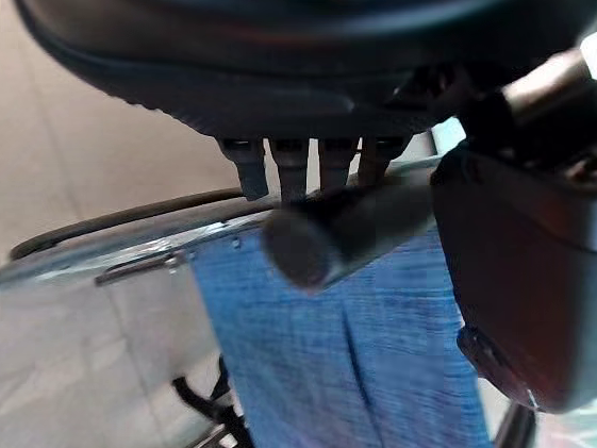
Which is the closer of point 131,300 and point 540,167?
point 540,167

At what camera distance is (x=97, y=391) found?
642 millimetres

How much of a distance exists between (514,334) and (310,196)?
0.063 metres

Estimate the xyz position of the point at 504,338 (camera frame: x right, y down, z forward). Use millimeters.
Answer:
(49, 27, 72)

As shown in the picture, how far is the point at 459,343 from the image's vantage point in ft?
0.310

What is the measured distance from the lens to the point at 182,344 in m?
0.783

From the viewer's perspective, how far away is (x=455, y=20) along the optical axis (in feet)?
0.148

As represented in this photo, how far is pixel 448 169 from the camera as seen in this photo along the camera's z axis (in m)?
0.071

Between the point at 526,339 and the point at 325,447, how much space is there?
0.355 m

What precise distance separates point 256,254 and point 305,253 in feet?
0.885

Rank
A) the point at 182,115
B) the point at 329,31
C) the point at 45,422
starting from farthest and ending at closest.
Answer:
the point at 45,422
the point at 182,115
the point at 329,31

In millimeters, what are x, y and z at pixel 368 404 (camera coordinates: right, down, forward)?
(63, 162, 275)

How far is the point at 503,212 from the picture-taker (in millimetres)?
60

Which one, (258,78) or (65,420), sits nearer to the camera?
(258,78)

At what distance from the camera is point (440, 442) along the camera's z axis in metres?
0.224

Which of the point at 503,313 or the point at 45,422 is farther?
the point at 45,422

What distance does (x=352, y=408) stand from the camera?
0.955ft

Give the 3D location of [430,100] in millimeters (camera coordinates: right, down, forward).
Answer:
(25, -24, 62)

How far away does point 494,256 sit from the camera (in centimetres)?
6.6

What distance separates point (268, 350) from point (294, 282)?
12.56 inches

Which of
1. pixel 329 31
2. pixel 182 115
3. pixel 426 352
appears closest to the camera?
pixel 329 31

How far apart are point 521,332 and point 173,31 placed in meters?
0.085

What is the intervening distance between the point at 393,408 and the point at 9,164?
0.763 meters
